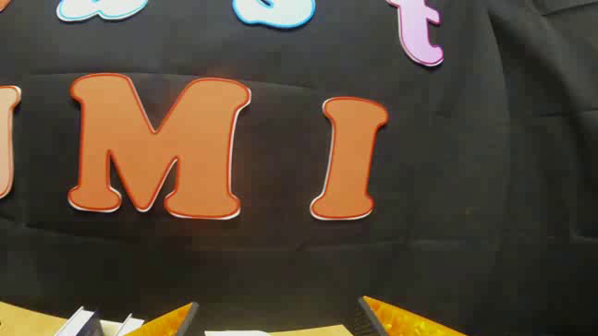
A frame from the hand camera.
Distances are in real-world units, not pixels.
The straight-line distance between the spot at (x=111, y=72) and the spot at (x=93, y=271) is nineteen inches.
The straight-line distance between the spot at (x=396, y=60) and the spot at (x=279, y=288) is twenty-six inches.
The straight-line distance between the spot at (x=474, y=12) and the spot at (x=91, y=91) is forty-two inches.
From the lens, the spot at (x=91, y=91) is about seventeen inches away.
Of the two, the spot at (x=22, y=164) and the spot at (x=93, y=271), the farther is the spot at (x=93, y=271).
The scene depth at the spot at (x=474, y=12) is twenty-seven inches.
